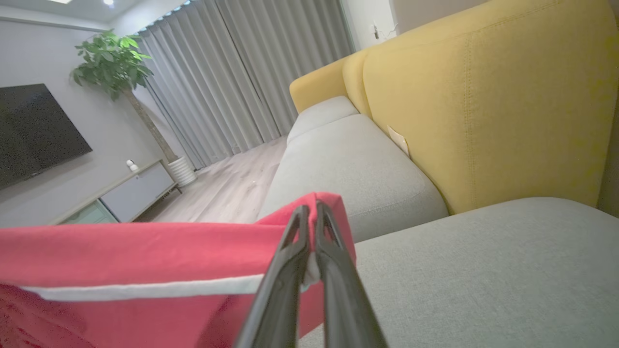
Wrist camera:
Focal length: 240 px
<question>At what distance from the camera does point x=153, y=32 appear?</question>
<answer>316.0 cm</answer>
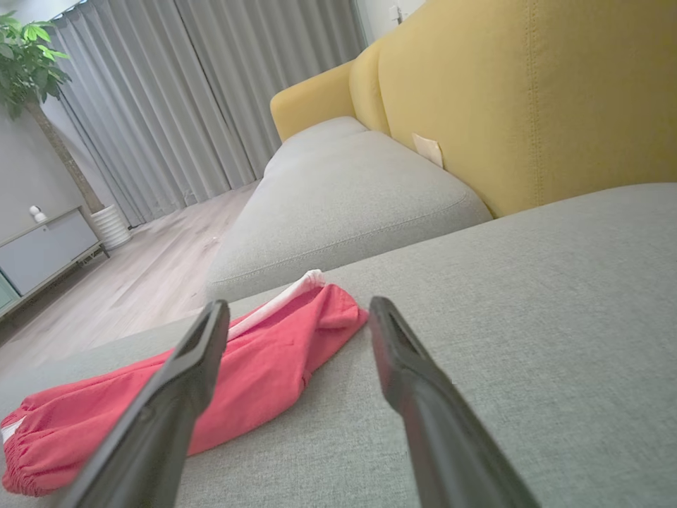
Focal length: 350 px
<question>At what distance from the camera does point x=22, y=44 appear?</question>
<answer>241.6 cm</answer>
